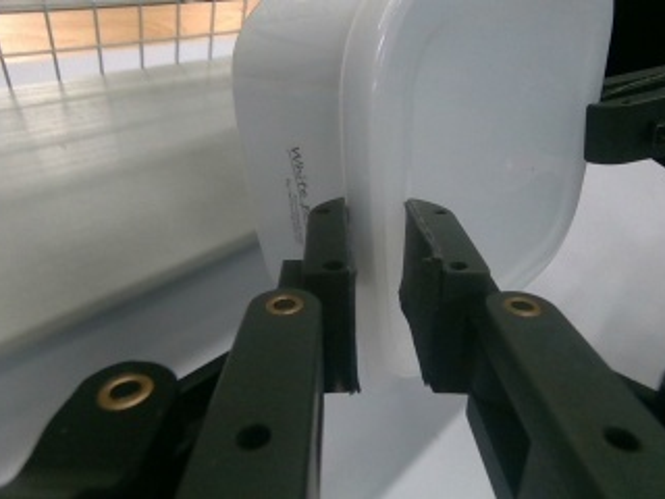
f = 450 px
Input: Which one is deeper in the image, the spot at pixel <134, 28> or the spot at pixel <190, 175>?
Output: the spot at pixel <134, 28>
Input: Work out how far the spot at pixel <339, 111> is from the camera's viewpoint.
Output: 108 mm
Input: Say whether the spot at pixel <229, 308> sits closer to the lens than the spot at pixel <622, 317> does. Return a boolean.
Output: true
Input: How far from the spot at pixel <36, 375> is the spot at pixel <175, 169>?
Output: 121 mm
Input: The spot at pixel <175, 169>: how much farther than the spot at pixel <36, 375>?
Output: 70 mm
